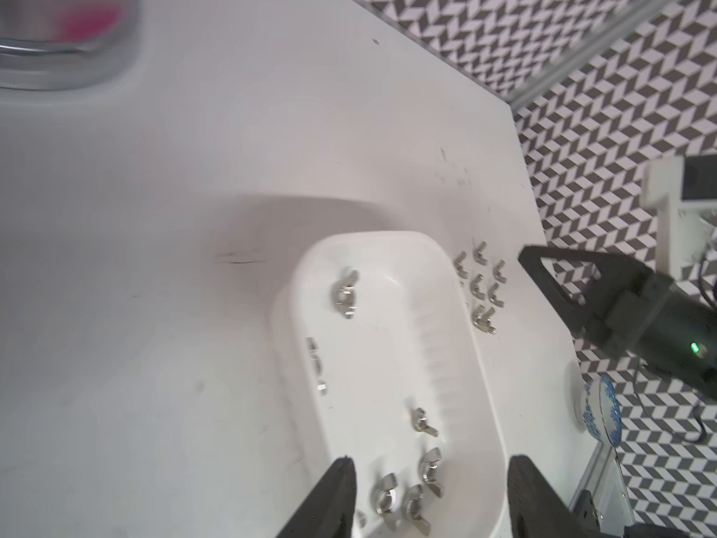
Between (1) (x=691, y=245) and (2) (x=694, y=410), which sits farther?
(2) (x=694, y=410)

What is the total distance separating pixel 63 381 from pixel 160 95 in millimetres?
164

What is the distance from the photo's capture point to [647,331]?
0.613ft

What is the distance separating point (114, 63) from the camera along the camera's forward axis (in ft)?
0.703

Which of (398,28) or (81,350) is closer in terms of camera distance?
(81,350)

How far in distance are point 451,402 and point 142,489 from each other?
22.5 cm

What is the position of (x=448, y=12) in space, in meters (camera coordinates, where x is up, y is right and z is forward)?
(0.338, 0.130, 0.436)

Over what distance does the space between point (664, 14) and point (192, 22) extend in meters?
0.685

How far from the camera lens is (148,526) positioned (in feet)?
0.559

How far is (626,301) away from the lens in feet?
0.585

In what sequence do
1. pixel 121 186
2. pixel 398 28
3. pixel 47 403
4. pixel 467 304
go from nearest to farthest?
pixel 47 403
pixel 121 186
pixel 467 304
pixel 398 28

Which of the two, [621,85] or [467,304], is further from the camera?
[621,85]

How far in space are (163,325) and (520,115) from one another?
71.9cm

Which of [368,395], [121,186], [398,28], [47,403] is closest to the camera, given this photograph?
[47,403]

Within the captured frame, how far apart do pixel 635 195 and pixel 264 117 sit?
61.7 centimetres

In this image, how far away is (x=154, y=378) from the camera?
187 mm

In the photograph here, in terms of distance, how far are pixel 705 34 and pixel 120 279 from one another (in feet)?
2.564

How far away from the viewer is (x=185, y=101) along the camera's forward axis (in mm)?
234

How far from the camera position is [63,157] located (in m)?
0.191

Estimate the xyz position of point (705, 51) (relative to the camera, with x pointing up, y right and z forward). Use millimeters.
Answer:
(322, 540, 412)

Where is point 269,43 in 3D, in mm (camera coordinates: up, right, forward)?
(178, -71, 287)

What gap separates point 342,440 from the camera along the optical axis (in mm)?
232

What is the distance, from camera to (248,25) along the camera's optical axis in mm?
280
